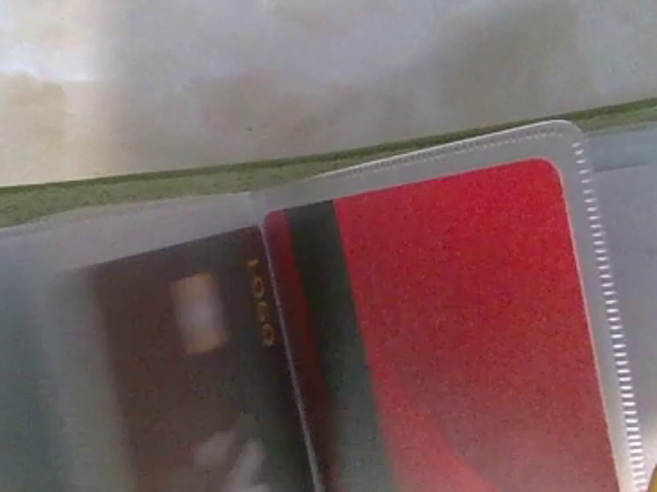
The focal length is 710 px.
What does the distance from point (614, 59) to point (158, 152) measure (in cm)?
10.0

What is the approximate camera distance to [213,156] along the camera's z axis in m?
0.13

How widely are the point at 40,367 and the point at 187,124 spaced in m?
0.07

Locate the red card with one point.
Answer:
[477,390]

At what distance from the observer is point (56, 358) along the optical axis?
0.08 m

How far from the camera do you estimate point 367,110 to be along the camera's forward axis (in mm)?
142

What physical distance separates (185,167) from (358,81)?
0.04 meters

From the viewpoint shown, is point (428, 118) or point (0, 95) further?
point (428, 118)

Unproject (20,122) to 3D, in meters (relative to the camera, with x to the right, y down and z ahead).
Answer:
(-0.056, -0.023, 0.125)

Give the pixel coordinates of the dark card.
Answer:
(181,478)

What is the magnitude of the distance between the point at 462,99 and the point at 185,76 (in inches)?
2.24

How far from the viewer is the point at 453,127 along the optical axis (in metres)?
0.15

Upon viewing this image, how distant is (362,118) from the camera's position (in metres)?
0.14

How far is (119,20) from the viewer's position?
128mm

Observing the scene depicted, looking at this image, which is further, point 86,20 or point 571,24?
point 571,24

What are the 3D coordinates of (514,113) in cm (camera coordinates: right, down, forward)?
(3.9, -2.8, 15.0)

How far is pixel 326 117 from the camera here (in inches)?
5.50

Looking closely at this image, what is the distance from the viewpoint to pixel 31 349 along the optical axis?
7.6cm
